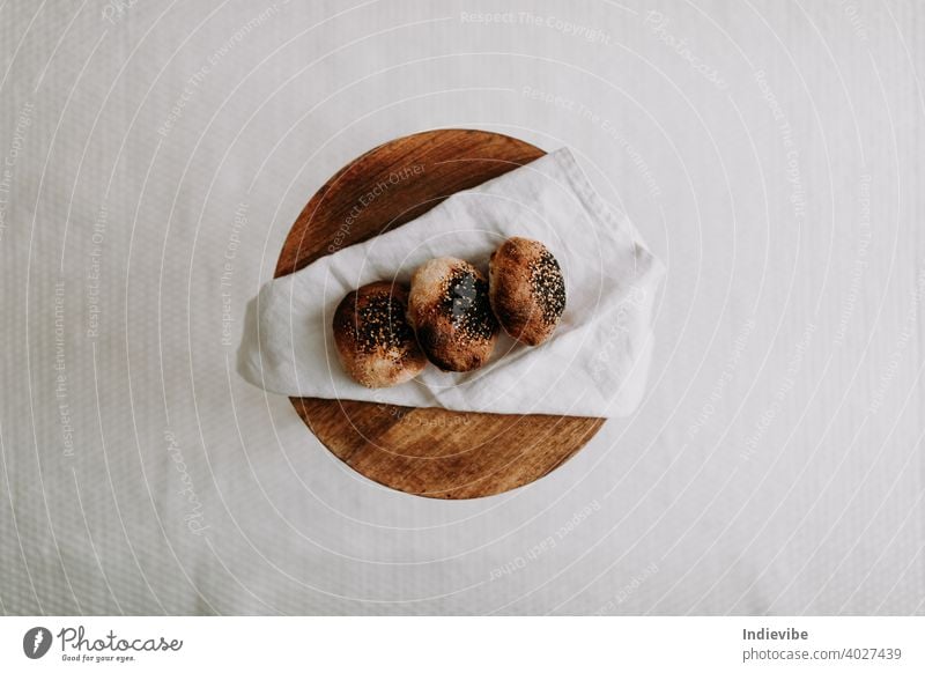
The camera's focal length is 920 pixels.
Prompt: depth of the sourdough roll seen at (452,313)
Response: 77.0 cm

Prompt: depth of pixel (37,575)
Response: 102.7 cm

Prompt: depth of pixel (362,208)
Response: 82.5 cm

